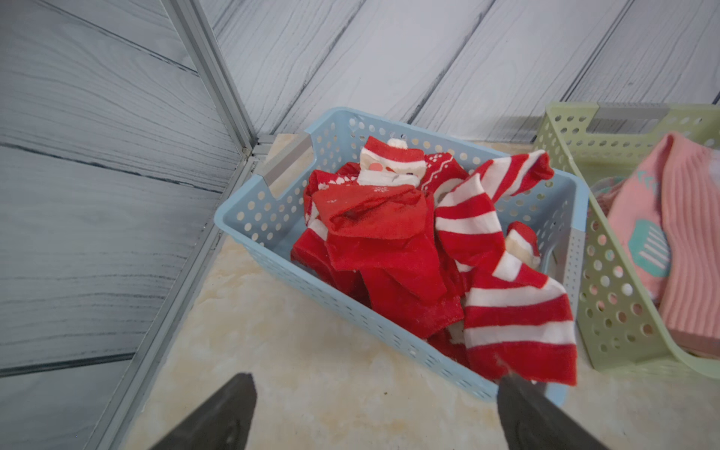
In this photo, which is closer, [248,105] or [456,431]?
[456,431]

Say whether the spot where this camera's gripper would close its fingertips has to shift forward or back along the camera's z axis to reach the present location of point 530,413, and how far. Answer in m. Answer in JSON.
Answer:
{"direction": "back", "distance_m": 0.023}

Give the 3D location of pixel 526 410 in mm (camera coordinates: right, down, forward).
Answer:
(47, 48, 75)

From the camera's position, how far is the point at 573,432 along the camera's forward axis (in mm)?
63

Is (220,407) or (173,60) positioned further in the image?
(173,60)

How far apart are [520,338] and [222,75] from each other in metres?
0.482

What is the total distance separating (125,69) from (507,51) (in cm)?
45.5

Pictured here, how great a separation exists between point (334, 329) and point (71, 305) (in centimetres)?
23.7

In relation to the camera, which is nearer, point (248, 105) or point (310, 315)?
point (310, 315)

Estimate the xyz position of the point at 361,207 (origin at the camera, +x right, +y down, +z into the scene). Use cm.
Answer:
(-0.6, -2.4, 21.5)

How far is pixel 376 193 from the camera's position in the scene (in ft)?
0.729

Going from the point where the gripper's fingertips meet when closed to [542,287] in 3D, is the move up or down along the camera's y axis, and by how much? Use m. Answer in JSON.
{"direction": "up", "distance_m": 0.019}

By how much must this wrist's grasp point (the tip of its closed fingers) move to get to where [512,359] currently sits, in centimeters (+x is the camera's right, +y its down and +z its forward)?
(9.4, 2.4, 7.0)

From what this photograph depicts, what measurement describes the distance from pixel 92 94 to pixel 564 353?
434 mm

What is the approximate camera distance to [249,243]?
213mm

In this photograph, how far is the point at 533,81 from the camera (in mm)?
358

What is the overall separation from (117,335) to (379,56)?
1.476 ft

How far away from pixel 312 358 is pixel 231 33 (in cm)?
41.8

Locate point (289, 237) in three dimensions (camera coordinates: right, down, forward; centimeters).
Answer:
(-9.8, 0.0, 31.3)

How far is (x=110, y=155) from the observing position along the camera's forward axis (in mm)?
256

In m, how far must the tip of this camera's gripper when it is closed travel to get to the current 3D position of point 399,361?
0.152

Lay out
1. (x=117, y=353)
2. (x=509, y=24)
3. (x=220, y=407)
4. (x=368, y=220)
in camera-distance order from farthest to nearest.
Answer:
(x=509, y=24)
(x=117, y=353)
(x=368, y=220)
(x=220, y=407)

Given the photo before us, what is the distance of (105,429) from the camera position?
0.746 ft

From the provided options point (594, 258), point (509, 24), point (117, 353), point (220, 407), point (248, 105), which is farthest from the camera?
point (248, 105)

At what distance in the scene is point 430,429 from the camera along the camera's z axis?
20.6 cm

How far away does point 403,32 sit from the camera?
334mm

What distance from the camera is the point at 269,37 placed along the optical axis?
0.354 meters
